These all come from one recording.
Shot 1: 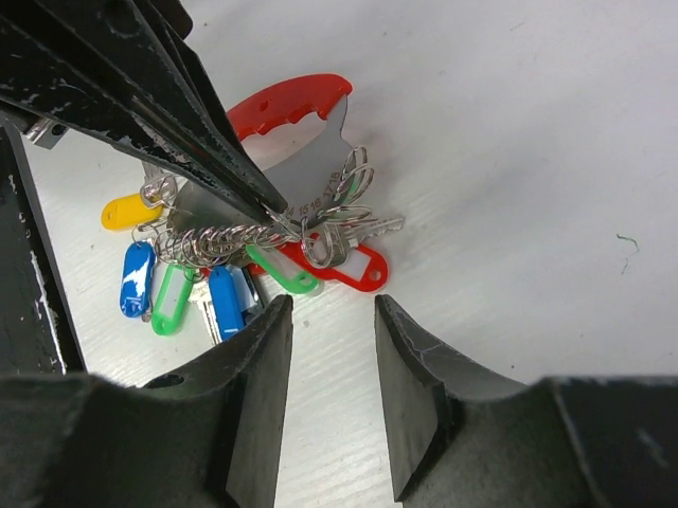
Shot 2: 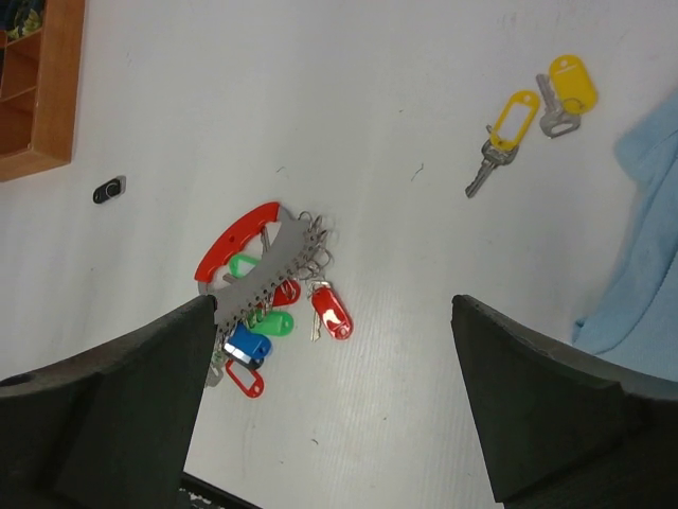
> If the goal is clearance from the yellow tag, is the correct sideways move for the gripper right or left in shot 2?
left
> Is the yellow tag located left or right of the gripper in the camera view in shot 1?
left
